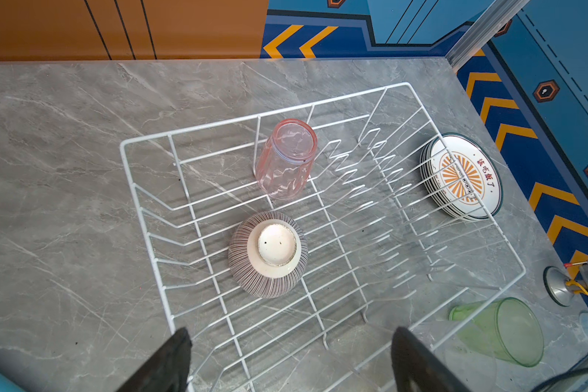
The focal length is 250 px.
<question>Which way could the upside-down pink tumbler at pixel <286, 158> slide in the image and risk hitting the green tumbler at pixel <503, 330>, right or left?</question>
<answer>right</answer>
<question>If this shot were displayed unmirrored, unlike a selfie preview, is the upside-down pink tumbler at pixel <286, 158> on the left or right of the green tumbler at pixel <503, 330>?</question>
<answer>left</answer>
